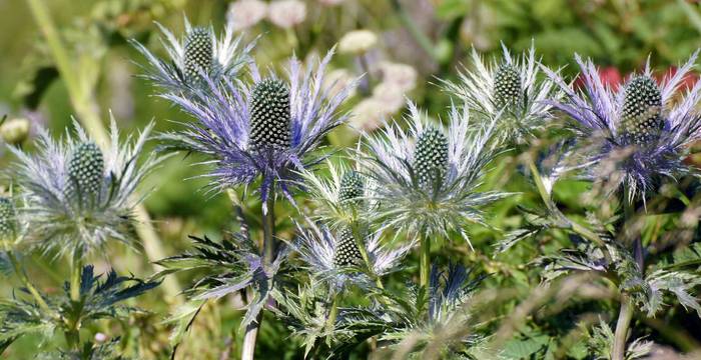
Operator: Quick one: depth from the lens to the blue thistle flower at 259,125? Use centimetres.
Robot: 54.7 centimetres
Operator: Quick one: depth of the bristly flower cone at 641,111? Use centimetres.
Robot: 53.5 centimetres
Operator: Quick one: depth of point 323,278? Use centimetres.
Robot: 54.7 centimetres
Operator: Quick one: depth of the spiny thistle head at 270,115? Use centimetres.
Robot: 54.4 centimetres
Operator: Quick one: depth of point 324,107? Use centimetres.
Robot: 57.3 centimetres
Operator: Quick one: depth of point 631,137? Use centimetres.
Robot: 53.5 centimetres
